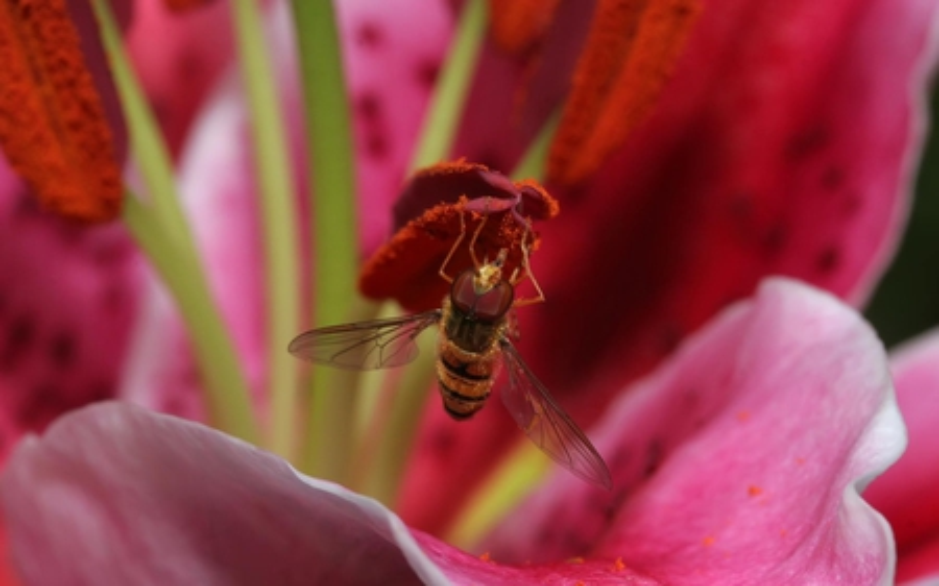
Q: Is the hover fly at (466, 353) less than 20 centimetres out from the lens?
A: Yes.
